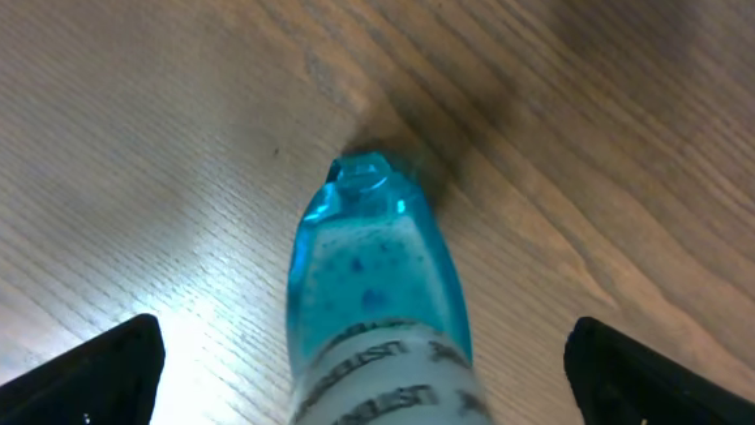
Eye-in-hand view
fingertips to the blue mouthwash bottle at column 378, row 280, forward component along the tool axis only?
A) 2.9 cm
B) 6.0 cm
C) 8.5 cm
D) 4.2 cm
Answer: D
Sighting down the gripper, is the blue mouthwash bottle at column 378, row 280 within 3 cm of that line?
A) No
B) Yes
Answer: B
